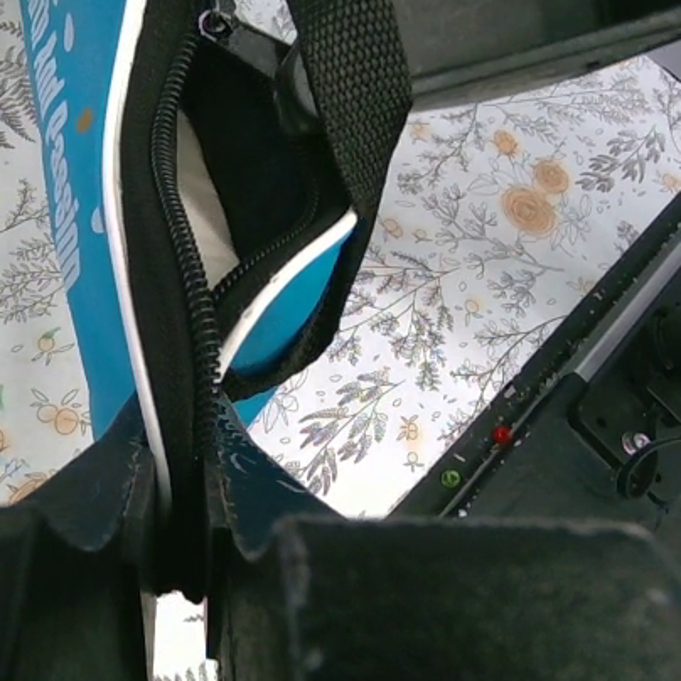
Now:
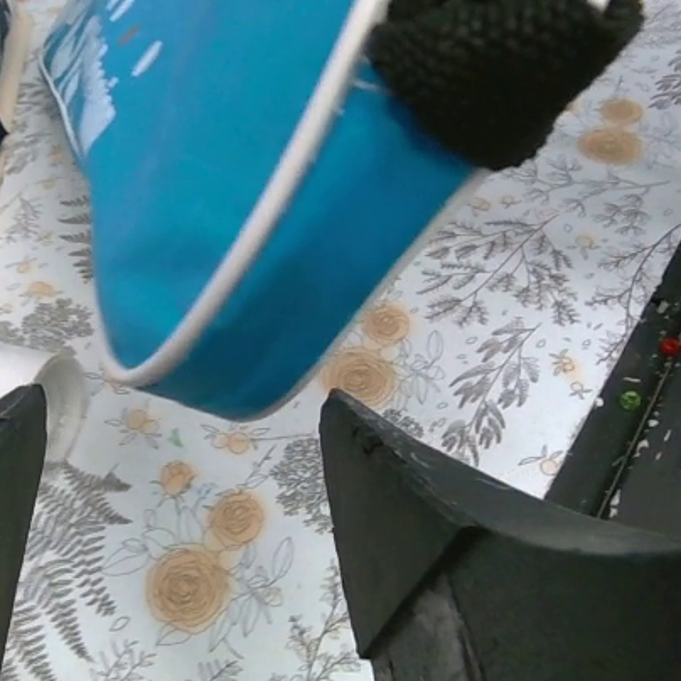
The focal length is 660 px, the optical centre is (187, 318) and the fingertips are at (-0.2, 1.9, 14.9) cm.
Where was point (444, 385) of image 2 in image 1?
[294, 418]
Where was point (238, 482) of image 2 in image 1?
[52, 467]
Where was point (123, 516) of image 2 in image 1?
out of view
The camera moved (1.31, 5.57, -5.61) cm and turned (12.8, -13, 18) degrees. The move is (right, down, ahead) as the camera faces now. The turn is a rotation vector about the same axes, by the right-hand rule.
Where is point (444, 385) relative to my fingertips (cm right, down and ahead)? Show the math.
Same point in image 1: (294, 418)
Lens distortion: small
Corrected for the turn = (294, 418) rotated by (-12.8, 13, -18) degrees = (521, 519)
Disparity in y = 519 - 385 = 134 px
Pixels from centre = 519 - 318 = 201 px
Depth = (focal length · move down - pixels from centre · move ahead) / disparity = (660 · 5.57 - 201 · (-5.61)) / 134 = (3676.2 - (-1127.61)) / 134 = 4803.81 / 134 = 35.8 cm
Right of the camera = (x - centre x) · depth / focal length = (444 - 187) · 35.8 / 660 = 13.9 cm
Down from the camera = (y - centre y) · depth / focal length = (385 - 318) · 35.8 / 660 = 3.6 cm
From the fingertips = (right, down, depth) - fingertips = (13.9, 3.6, 35.8) - (-0.2, 1.9, 14.9) = (14.1, 1.7, 20.9) cm
If I closed now, would that point be between the fingertips? no
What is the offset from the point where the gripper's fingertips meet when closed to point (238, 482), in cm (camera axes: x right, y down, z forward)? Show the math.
Same point in image 1: (52, 467)
Lens distortion: small
Corrected for the turn = (52, 467) rotated by (-12.8, 13, -18) degrees = (277, 642)
Disparity in y = 642 - 482 = 160 px
Pixels from centre = 642 - 318 = 324 px
Depth = (focal length · move down - pixels from centre · move ahead) / disparity = (660 · 5.57 - 324 · (-5.61)) / 160 = (3676.2 - (-1817.64)) / 160 = 5493.84 / 160 = 34.3 cm
Right of the camera = (x - centre x) · depth / focal length = (238 - 187) · 34.3 / 660 = 2.7 cm
Down from the camera = (y - centre y) · depth / focal length = (482 - 318) · 34.3 / 660 = 8.5 cm
From the fingertips = (right, down, depth) - fingertips = (2.7, 8.5, 34.3) - (-0.2, 1.9, 14.9) = (2.9, 6.6, 19.4) cm
If I closed now, would that point be between the fingertips? no
